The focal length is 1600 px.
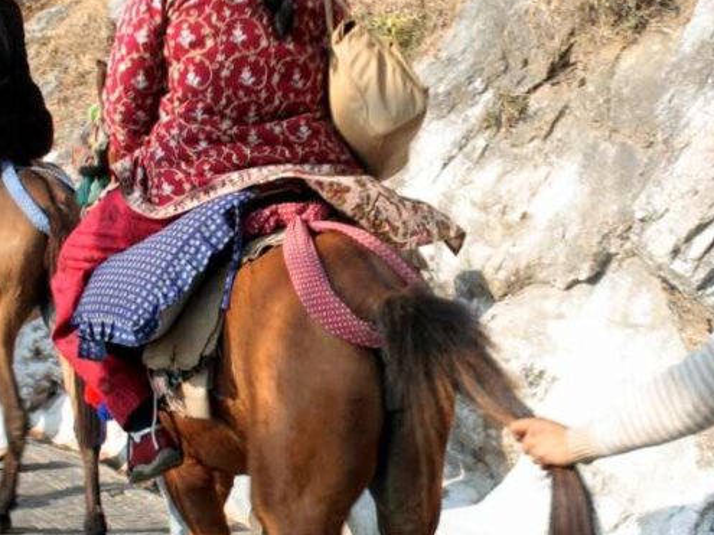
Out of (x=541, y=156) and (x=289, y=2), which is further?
(x=541, y=156)

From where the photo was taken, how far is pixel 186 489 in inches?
218

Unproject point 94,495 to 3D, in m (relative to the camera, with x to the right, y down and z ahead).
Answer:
(-1.26, 1.10, 7.78)

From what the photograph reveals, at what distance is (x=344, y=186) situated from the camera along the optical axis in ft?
16.8

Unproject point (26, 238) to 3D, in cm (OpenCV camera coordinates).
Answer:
(-161, -14, 790)

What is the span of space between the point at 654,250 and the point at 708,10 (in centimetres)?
161

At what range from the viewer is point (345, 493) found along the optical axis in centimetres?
463

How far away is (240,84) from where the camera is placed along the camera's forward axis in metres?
5.12

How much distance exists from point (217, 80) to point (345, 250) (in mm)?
714

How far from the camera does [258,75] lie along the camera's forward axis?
5132mm

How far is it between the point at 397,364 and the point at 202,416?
812 millimetres

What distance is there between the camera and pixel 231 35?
5.07 m

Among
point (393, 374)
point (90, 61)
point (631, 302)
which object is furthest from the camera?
point (90, 61)

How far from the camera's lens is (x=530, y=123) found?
8.48 metres

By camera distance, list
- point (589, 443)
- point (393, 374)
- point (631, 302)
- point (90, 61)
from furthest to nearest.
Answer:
point (90, 61) → point (631, 302) → point (393, 374) → point (589, 443)

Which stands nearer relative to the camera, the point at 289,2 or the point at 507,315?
the point at 289,2

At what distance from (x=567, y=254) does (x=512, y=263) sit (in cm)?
34

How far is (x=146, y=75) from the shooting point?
17.2 feet

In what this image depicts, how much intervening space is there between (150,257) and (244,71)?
0.66m

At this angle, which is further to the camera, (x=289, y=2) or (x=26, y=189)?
(x=26, y=189)

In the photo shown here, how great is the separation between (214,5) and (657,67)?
3.61 meters

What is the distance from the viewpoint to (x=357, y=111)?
522 cm

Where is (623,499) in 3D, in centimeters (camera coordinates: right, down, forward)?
(114, 99, 676)
